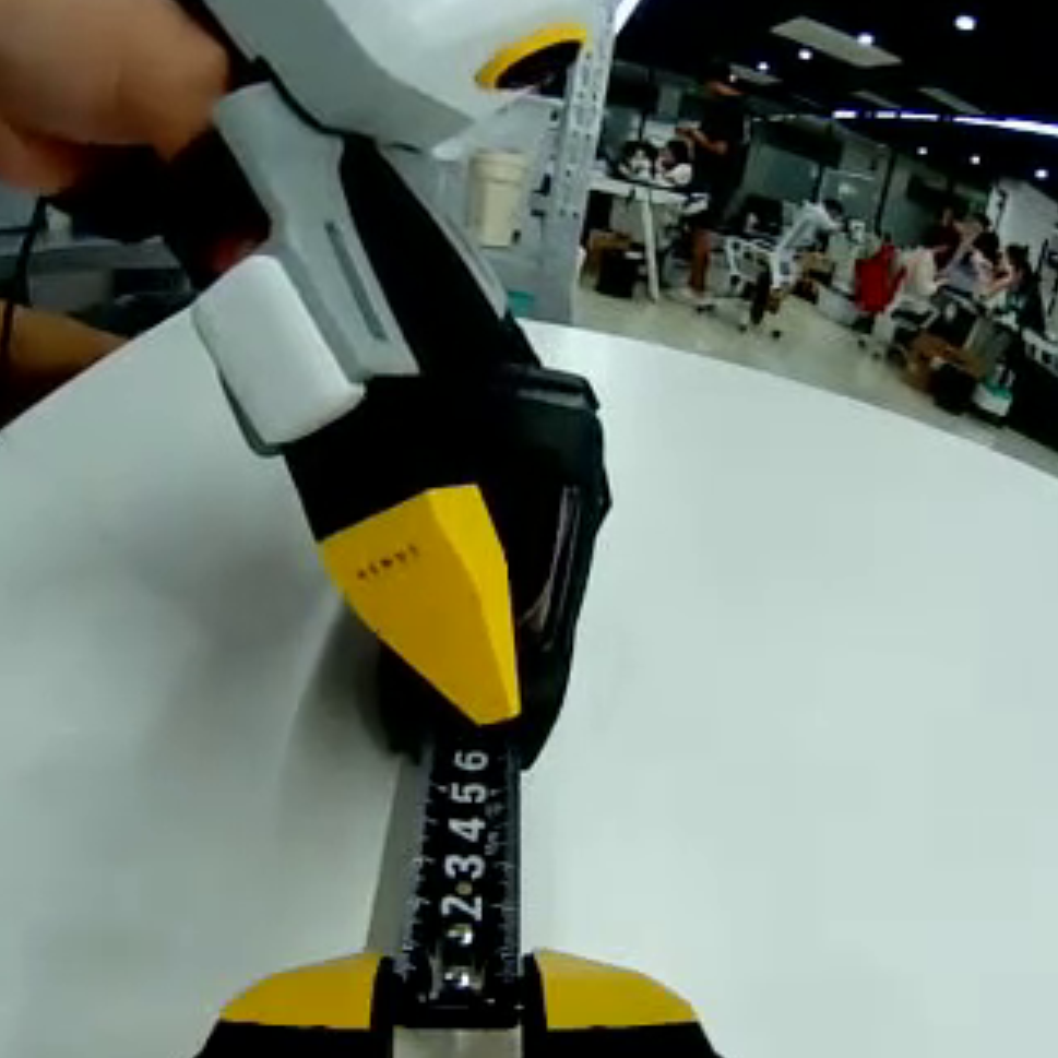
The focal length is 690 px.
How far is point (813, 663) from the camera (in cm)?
23.1
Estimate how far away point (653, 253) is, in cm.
366.8
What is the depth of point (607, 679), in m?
0.21
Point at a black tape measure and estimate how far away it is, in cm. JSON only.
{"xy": [460, 958], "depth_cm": 11.7}
